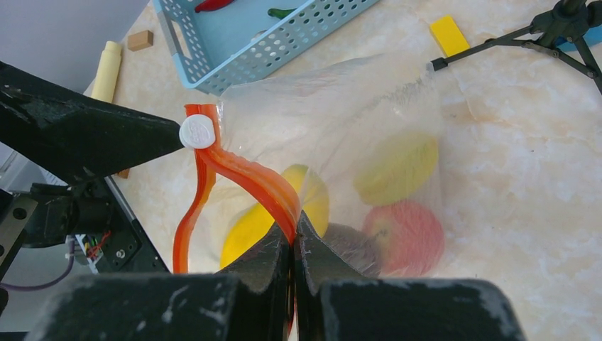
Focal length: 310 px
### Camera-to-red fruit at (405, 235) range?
about 346 mm

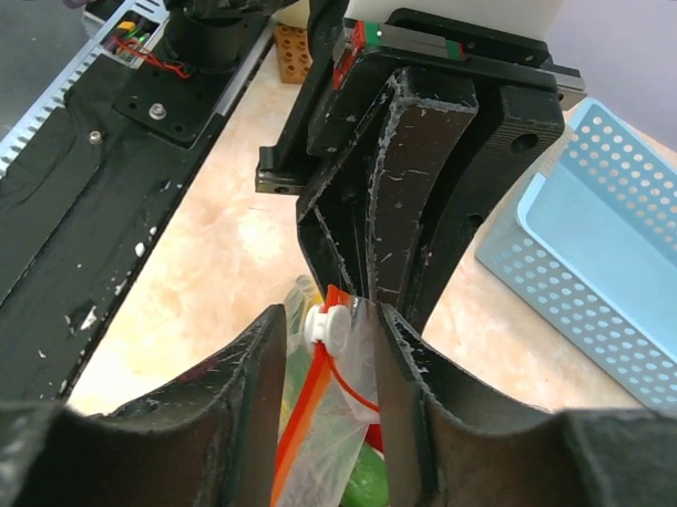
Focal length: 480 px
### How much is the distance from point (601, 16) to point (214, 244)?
about 563 mm

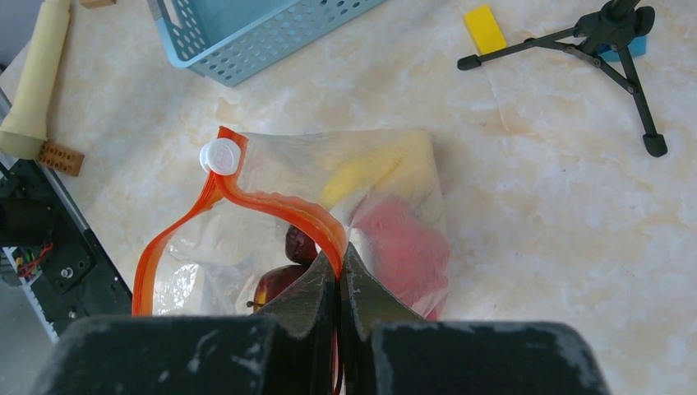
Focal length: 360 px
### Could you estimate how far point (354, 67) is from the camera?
about 396 mm

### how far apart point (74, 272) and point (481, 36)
about 562 mm

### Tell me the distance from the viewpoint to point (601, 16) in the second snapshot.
about 596 mm

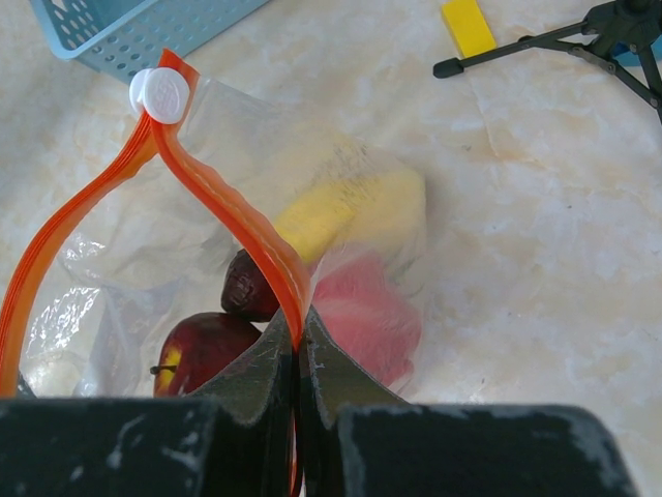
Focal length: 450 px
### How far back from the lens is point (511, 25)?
about 357 mm

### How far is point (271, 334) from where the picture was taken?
about 113 mm

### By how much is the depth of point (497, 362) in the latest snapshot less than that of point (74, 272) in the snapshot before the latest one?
113 mm

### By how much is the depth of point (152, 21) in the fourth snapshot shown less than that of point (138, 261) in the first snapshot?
165 mm

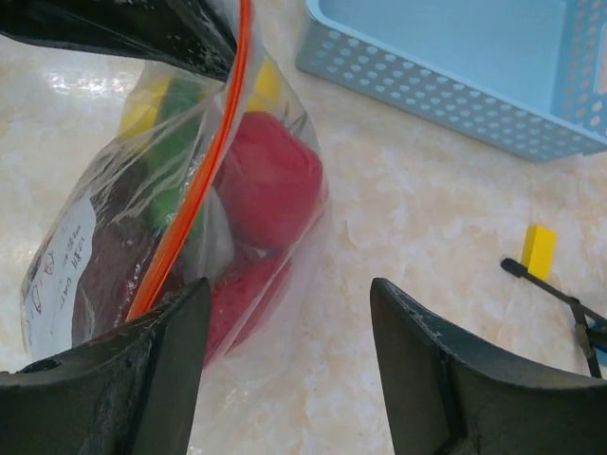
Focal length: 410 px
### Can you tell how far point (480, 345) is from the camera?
about 90 mm

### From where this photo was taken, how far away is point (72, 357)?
about 78 mm

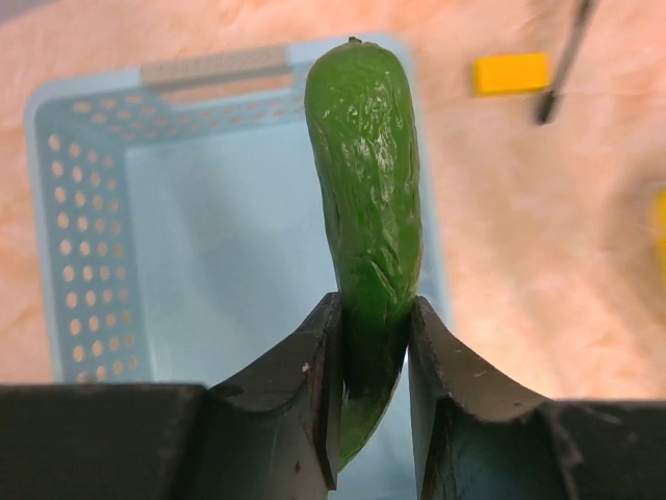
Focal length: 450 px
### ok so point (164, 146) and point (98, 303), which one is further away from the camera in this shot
point (164, 146)

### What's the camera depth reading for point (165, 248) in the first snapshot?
about 487 mm

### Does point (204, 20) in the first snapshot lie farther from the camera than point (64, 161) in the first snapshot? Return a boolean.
true

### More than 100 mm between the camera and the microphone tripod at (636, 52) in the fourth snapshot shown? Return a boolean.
true

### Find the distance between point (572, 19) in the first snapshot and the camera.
about 266 mm

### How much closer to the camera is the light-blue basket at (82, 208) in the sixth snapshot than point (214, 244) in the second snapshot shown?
106 mm

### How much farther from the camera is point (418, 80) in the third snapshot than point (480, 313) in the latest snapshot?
66 mm

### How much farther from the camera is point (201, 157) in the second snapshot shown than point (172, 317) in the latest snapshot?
86 mm

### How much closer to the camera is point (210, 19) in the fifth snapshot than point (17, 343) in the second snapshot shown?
188 mm

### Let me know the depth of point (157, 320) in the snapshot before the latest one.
about 100 mm

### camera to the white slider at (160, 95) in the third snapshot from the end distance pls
about 126 mm

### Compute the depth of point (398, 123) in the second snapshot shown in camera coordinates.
about 120 mm

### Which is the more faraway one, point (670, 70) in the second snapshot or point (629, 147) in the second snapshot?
point (670, 70) in the second snapshot

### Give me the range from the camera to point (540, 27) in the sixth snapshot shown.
about 316 mm

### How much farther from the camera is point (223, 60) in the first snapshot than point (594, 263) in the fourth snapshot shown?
148 mm

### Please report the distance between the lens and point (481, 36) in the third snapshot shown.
about 354 mm

